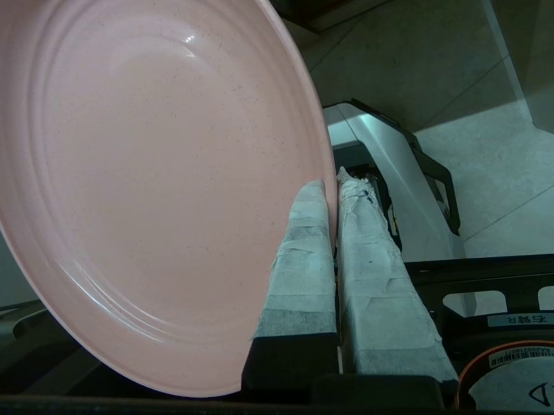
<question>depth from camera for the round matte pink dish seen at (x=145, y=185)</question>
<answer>8 inches</answer>
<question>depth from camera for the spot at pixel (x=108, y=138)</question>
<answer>8 inches</answer>
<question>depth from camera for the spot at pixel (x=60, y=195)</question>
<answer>8 inches</answer>
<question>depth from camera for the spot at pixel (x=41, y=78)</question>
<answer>7 inches</answer>
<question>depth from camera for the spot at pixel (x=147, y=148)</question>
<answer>7 inches</answer>
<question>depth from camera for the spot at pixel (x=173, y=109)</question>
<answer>7 inches</answer>
